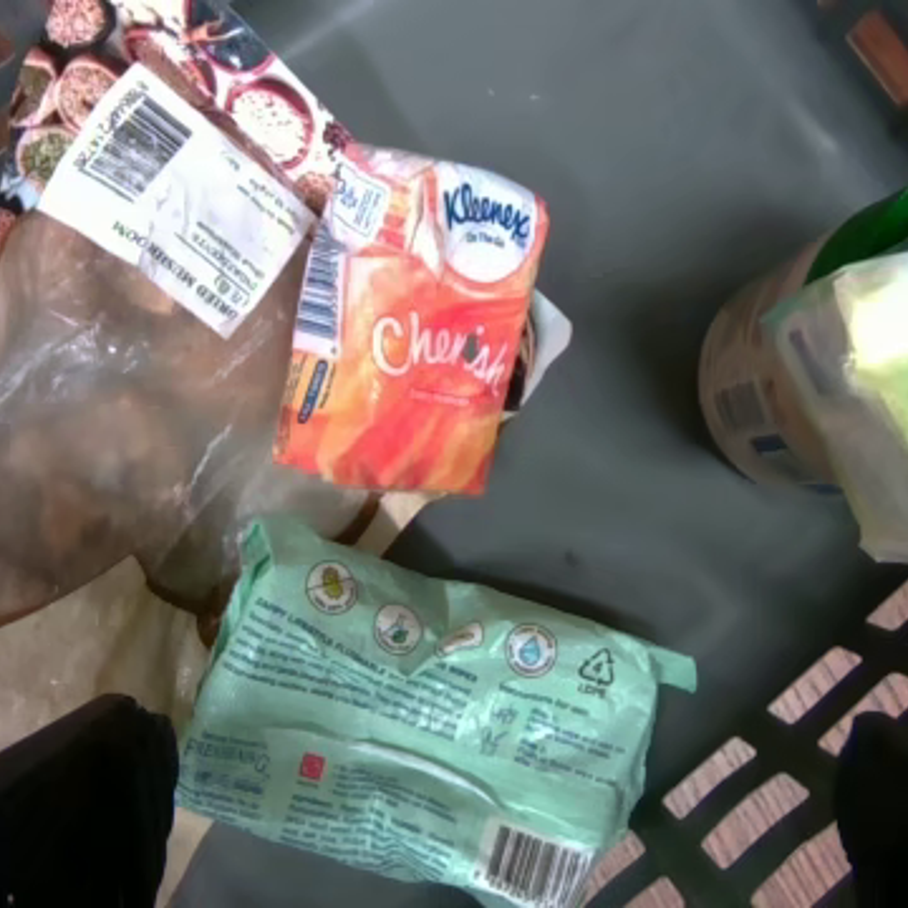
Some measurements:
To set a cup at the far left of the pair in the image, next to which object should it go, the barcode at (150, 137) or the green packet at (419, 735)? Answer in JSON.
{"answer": "the barcode"}
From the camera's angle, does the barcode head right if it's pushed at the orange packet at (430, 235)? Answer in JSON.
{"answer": "yes"}
